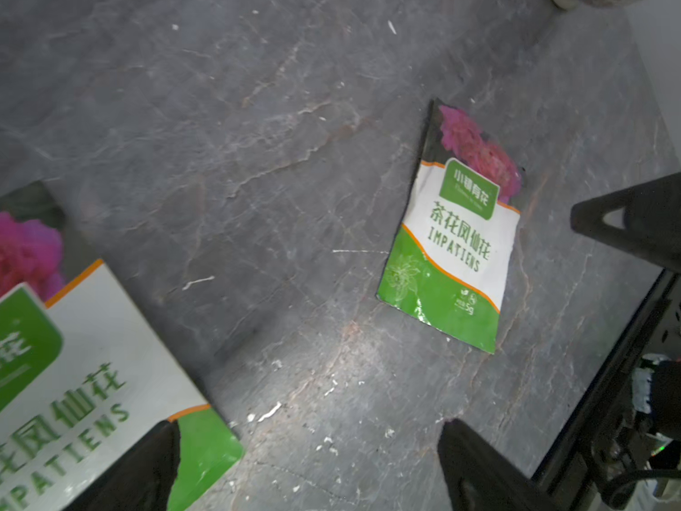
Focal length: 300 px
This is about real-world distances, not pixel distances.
Euclidean distance pixel [638, 327] to pixel [325, 388] = 34.2 cm
farthest of pixel [263, 406] and pixel [0, 301] = pixel [263, 406]
greater camera distance (pixel [562, 411], pixel [325, 388]) = pixel [562, 411]
pixel [621, 129] distance to camera = 35.4 cm
nearer to lens (pixel [275, 480] / pixel [638, 327]) = pixel [275, 480]
estimated 3D distance, pixel [0, 301] to pixel [275, 480] = 14.5 cm
